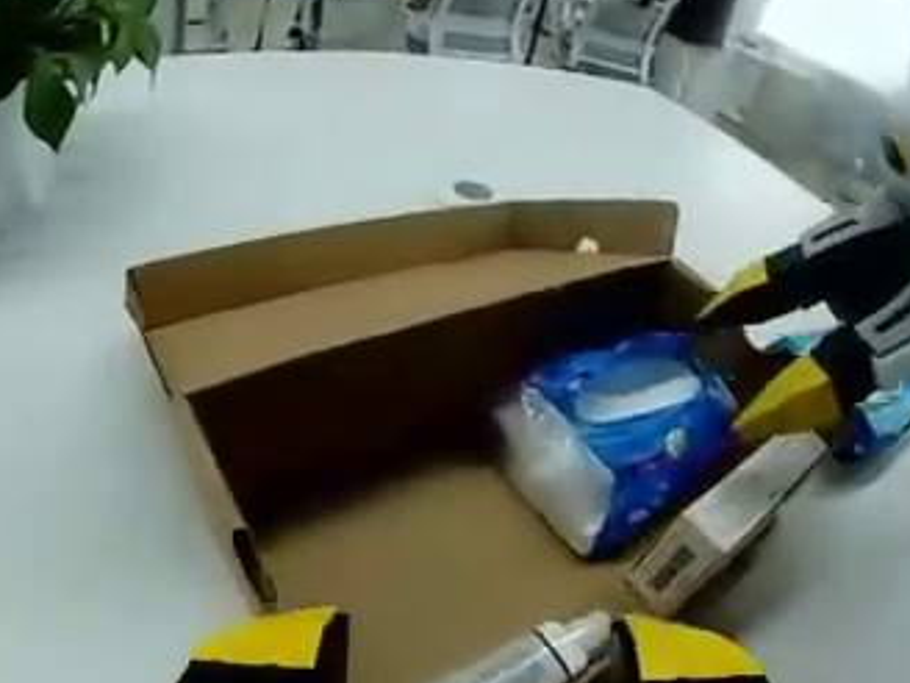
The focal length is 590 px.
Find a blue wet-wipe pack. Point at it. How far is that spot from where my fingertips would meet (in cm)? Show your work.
Where the fingertips would meet: at (470, 574), depth ≈ 12.4 cm
Blue wet-wipe pack: at (617, 428), depth ≈ 27.2 cm
Ahead = object depth - fingertip depth = 27.2 - 12.4 = 14.8 cm
Right of the fingertips ≈ 6.7 cm
Down from the fingertips ≈ -1.2 cm
Total distance = sqrt(ahead^2 + right^2 + down^2) = sqrt(14.8^2 + 6.7^2 + (-1.2)^2) = 16.3 cm
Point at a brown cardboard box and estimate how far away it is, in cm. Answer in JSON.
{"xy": [334, 362], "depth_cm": 23.0}
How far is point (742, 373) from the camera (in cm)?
32.1
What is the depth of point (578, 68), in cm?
299.5
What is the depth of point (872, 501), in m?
0.342
